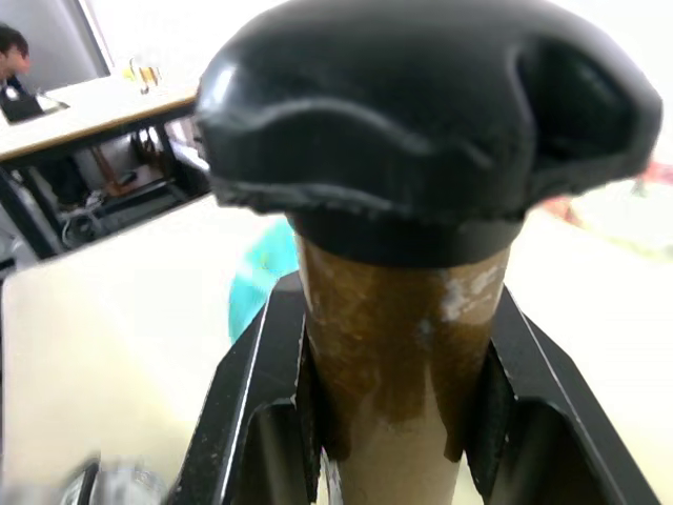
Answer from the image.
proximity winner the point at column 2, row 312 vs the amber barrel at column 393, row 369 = The amber barrel at column 393, row 369
